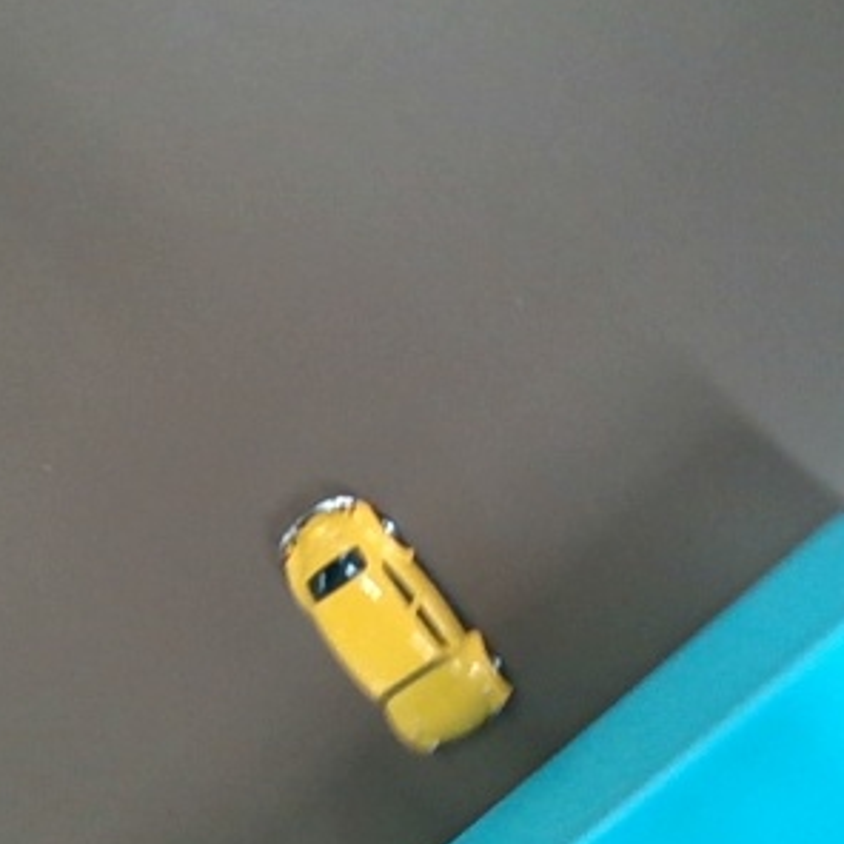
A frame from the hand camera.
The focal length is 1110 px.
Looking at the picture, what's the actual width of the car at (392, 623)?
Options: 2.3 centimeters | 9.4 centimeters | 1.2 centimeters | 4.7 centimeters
4.7 centimeters
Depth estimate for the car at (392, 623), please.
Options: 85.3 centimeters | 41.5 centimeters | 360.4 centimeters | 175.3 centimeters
41.5 centimeters
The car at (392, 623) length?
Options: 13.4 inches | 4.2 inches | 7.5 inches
4.2 inches
